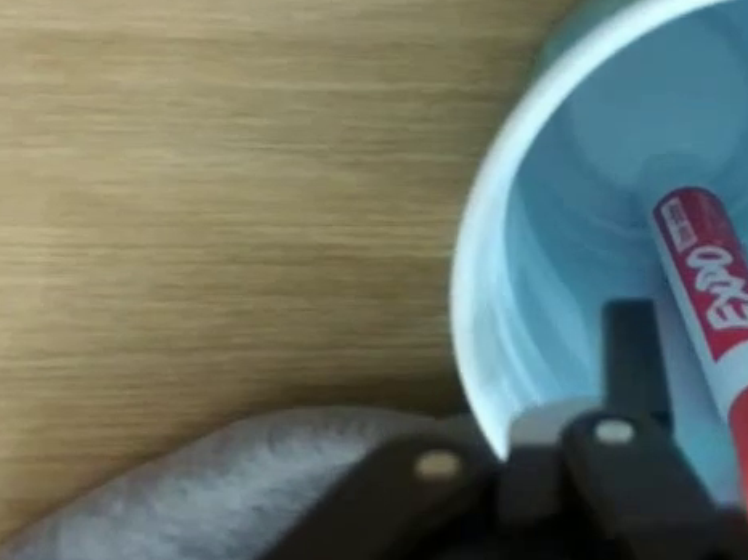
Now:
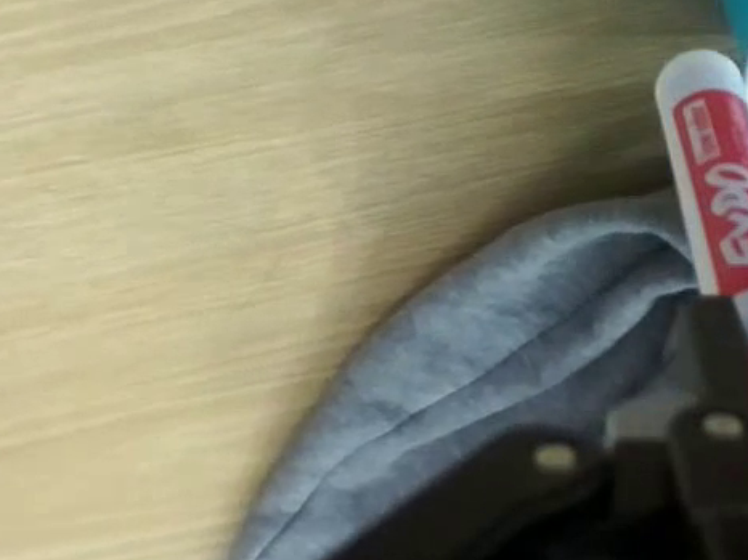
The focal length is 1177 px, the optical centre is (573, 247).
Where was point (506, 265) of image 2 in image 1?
[199, 478]
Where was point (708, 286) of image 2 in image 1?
moved
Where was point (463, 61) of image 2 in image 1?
[228, 176]
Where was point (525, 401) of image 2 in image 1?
out of view
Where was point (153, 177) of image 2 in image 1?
out of view
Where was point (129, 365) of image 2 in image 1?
out of view
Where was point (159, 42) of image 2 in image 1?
out of view
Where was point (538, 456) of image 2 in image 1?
on the gripper
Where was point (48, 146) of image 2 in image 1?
out of view
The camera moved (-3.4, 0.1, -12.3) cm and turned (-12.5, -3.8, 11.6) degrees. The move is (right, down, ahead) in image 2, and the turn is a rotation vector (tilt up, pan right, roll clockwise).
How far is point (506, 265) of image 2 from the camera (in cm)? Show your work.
Match in image 1: (199, 478)
Lens distortion: small
Without the rotation = (199, 478) rotated by (12.5, 3.8, -11.6) degrees = (317, 278)
Shift in x = 317 - 506 = -189 px
Pixels from centre = 317 - 573 = -256 px
Depth = (focal length * move right - pixels from centre * move ahead) / shift = (1177 * (-3.4) - (-256) * (-12.3)) / (-189) = (-4001.8 - 3148.8) / (-189) = -7150.6 / (-189) = 37.8 cm
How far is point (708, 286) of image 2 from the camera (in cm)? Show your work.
Match in image 1: it moved, so can't triangulate
Estimated depth: about 18.2 cm
